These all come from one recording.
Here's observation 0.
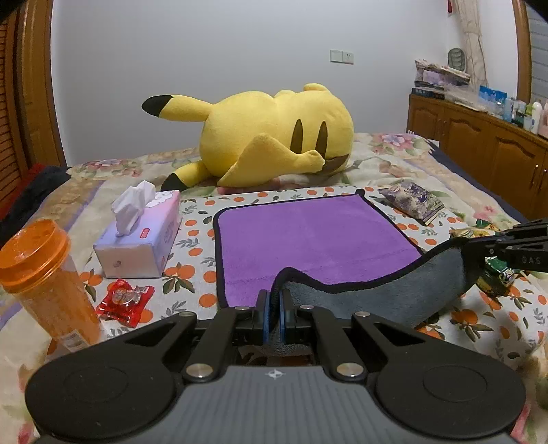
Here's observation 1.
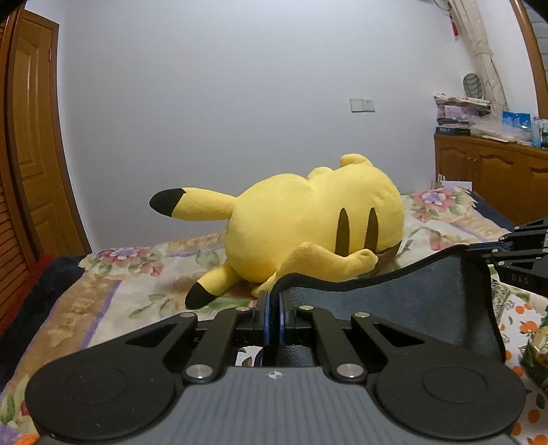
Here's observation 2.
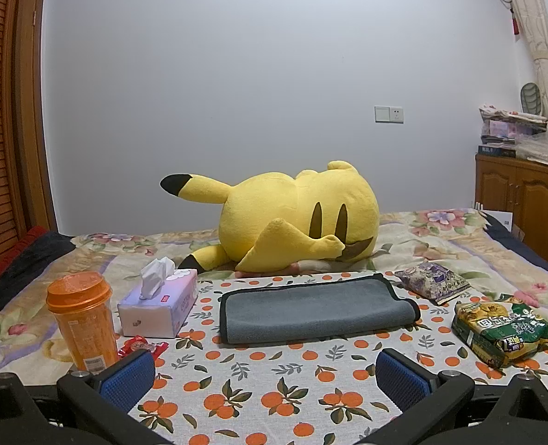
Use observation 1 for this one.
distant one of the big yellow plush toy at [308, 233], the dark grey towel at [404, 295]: the big yellow plush toy
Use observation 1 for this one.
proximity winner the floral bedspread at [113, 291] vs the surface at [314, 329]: the surface at [314, 329]
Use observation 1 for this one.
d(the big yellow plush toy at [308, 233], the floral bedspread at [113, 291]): 47.8 cm
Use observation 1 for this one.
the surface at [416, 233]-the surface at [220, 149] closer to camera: the surface at [416, 233]
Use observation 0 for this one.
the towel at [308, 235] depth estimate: 37.6 cm
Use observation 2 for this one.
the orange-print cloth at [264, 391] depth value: 35.5 cm
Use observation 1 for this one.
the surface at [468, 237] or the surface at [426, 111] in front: the surface at [468, 237]
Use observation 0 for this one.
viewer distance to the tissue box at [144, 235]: 28.1 cm
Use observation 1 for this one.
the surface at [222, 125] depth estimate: 134.0 cm
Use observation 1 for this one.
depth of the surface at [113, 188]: 136.1 cm
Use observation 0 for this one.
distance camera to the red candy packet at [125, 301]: 24.5 cm
